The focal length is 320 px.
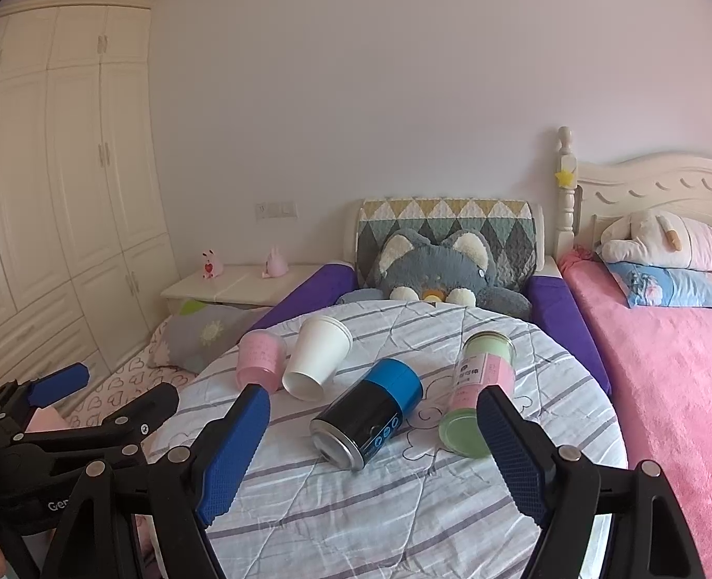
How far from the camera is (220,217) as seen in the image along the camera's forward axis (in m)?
1.68

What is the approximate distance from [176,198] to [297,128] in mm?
979

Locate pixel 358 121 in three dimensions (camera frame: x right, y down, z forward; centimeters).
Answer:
(0.4, -70.3, 121.2)

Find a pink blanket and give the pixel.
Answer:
[690,392]

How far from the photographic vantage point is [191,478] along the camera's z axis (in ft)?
0.21

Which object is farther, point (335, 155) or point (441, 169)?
point (335, 155)

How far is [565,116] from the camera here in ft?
2.94

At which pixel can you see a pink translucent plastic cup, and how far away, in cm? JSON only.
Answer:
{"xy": [259, 361], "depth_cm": 37.0}

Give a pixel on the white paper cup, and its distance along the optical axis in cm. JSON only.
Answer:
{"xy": [318, 358], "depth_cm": 36.7}

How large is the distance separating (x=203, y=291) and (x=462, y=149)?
4.374 ft

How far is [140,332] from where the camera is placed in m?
1.71

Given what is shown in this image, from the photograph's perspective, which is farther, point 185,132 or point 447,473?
point 185,132

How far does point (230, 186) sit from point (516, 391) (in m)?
1.66

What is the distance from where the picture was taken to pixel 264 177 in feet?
4.85

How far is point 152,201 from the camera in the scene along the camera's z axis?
1742mm

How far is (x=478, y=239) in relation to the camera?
3.279 ft

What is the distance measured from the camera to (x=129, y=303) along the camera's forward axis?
5.362 ft

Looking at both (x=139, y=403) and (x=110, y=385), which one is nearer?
(x=139, y=403)

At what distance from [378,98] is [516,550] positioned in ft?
4.55

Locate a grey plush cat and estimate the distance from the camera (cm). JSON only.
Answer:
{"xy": [440, 272], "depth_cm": 98.0}

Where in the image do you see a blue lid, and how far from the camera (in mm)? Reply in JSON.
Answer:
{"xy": [395, 385], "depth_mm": 298}

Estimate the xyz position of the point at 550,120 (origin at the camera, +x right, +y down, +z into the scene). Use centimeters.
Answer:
(72.2, -65.6, 92.8)
